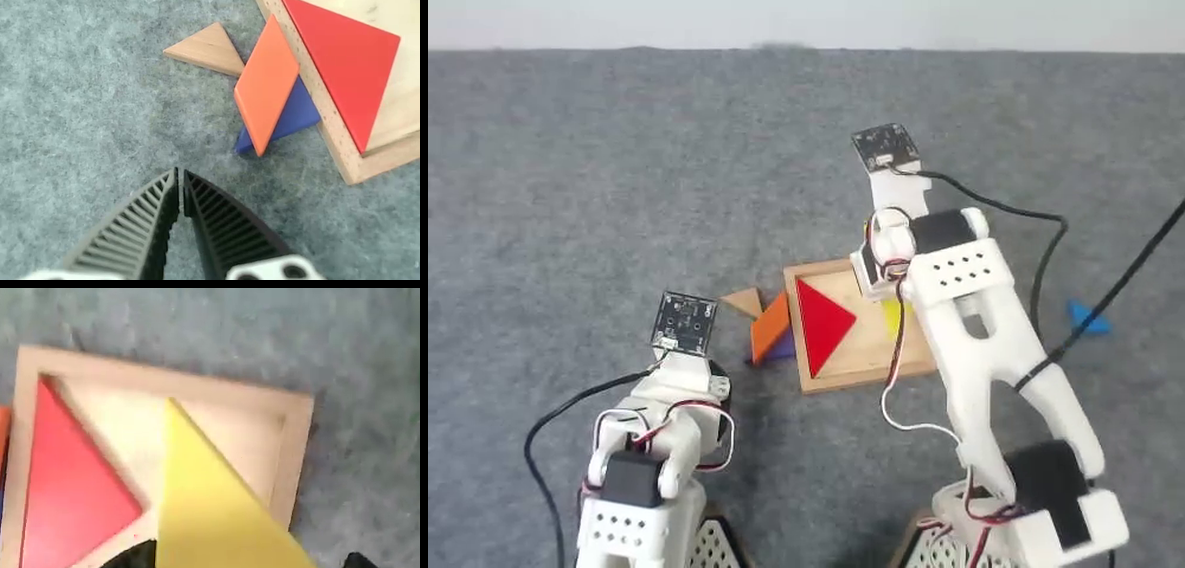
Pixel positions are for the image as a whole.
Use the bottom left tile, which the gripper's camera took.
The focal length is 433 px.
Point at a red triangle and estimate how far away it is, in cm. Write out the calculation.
Position in the image: (68, 496)
Edges: (27, 489), (137, 500)
Apparent size = √((137 − 27)² + (500 − 489)²) = 111 px
Real size ≈ 4.9 cm
Distance from the camera = focal length × real size ÷ apparent size = 433 × 4.9 ÷ 111 = 19.1 cm
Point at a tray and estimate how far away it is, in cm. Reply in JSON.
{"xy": [296, 446], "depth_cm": 18.4}
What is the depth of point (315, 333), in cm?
18.5
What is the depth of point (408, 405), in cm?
18.9
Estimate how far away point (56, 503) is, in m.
0.194
